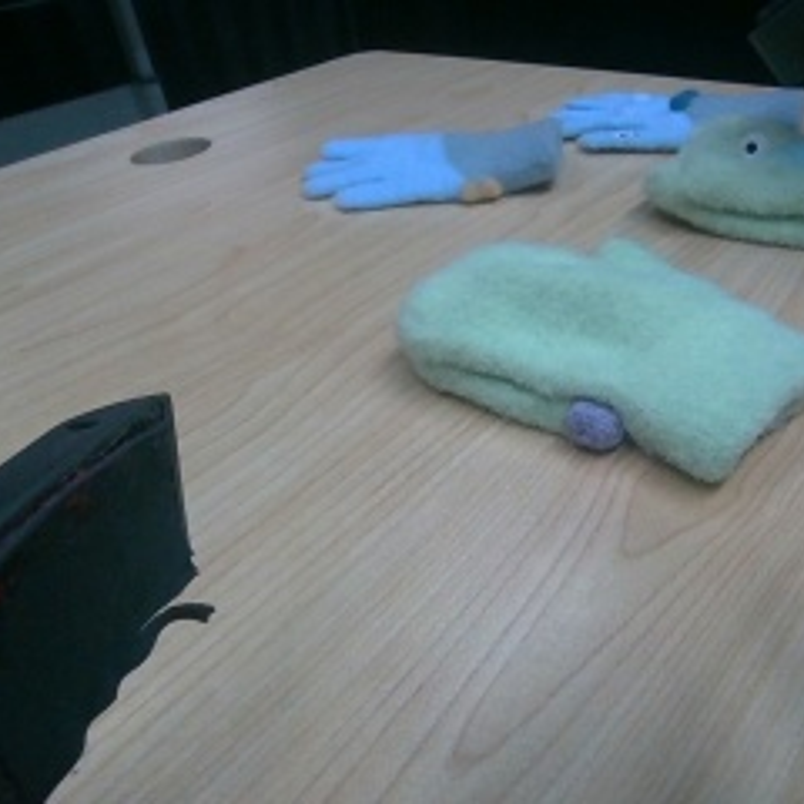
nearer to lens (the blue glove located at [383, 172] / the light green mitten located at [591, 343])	The light green mitten
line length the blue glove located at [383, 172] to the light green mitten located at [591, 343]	0.200 meters
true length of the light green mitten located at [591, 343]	0.108 meters
